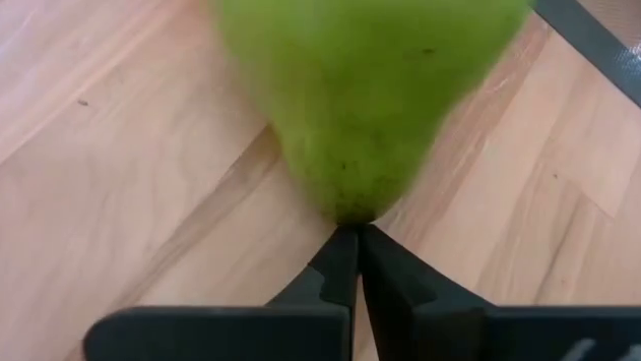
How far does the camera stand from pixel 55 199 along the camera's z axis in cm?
7.6

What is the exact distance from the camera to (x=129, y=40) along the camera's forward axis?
3.43 inches

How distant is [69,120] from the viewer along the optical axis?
80 mm

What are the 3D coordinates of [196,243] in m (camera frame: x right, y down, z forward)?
(-0.030, 0.015, 0.080)

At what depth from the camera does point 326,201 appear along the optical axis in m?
0.09

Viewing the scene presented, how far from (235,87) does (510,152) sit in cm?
8.7

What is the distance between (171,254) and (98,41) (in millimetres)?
60

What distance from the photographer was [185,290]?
0.08 metres

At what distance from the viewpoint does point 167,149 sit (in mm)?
84

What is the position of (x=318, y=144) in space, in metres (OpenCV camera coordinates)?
(-0.001, -0.009, 0.086)

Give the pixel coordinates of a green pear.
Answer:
(362, 91)

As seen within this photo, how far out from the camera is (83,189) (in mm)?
78

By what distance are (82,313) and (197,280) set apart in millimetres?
25

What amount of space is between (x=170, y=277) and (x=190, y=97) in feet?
0.15

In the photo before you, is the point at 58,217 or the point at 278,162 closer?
the point at 58,217

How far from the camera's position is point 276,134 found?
96 mm
